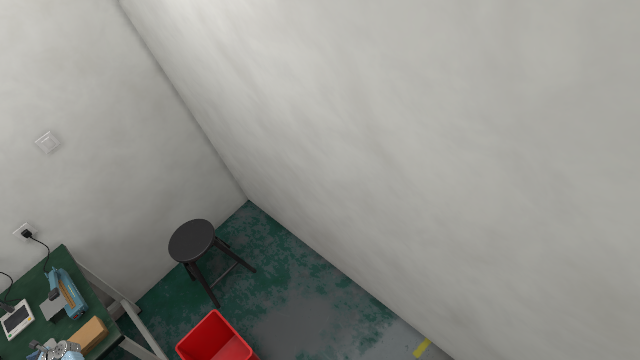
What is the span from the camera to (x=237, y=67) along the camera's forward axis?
1675mm

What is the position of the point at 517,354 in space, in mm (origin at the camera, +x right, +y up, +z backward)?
(692, -612, -1632)

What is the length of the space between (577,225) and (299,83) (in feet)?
2.72

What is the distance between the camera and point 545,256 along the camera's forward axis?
3.513ft

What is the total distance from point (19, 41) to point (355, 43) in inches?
68.49

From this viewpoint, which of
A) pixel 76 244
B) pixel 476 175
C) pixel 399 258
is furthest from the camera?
pixel 76 244

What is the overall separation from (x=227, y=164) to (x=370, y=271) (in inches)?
50.26

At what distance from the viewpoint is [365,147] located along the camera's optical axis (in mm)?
1364

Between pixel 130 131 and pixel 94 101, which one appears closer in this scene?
pixel 94 101

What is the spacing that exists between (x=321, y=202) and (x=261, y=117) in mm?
480

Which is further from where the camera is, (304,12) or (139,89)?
(139,89)

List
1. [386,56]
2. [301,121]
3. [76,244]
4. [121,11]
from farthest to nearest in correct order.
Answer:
[76,244] → [121,11] → [301,121] → [386,56]

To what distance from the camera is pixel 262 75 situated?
5.104ft

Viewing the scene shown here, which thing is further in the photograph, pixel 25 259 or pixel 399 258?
pixel 25 259

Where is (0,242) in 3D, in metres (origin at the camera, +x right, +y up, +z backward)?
(-1.606, -0.314, -2.341)

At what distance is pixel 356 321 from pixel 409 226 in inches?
47.87

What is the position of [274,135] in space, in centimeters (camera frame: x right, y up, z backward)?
(-18.7, 18.3, -191.1)

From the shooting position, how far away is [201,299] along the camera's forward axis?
2960 millimetres

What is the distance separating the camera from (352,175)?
5.221 ft

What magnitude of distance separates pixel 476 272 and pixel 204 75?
1.38m

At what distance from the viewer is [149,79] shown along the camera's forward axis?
2.50 m

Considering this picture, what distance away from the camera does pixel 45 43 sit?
2.10 meters

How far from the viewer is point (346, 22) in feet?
3.29
